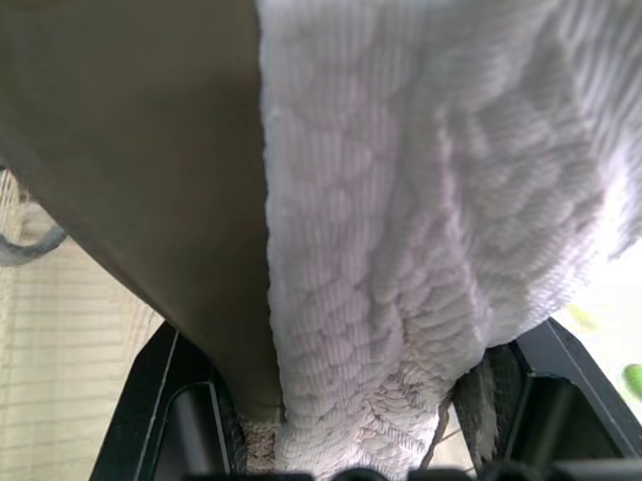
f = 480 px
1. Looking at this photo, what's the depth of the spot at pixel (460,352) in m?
0.068 metres.
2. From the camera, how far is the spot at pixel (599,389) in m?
0.065 metres.
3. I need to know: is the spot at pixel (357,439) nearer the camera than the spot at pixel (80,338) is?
Yes.
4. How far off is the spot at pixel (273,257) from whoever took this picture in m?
0.059 metres.
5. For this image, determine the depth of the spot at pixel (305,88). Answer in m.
0.056 metres.
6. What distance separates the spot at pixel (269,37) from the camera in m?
0.054 metres.
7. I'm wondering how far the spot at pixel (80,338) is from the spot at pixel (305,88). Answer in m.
0.331 metres.
